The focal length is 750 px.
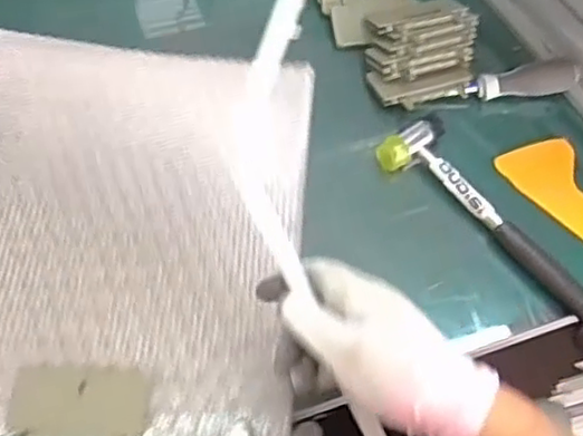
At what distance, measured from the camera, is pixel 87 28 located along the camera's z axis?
0.768 m

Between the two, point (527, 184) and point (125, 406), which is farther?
point (527, 184)

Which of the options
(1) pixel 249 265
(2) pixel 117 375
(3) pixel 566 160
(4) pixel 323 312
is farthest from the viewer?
(3) pixel 566 160

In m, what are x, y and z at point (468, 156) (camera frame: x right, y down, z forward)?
(0.183, -0.063, 0.769)

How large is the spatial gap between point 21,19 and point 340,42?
12.54 inches

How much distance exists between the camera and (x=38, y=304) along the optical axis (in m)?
0.532

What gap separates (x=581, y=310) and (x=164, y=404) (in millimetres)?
303

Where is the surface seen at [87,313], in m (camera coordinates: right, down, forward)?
(-0.144, 0.068, 0.531)

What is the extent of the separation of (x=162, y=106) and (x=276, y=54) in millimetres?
198

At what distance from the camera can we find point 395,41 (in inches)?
24.90

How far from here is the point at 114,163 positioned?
0.603m

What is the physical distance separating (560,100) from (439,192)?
0.170 metres

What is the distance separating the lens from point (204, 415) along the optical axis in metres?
0.498

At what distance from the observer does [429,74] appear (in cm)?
63.1

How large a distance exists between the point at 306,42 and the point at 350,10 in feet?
0.164

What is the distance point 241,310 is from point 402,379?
0.162 m

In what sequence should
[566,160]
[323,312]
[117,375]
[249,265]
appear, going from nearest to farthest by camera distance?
[323,312] < [117,375] < [249,265] < [566,160]

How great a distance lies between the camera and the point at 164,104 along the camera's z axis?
64.1cm

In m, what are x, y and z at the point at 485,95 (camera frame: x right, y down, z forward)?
(0.167, -0.106, 0.642)

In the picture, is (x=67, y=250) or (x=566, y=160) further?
(x=566, y=160)

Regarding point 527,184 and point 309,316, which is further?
point 527,184

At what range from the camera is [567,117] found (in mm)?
684

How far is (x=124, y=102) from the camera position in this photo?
0.644m
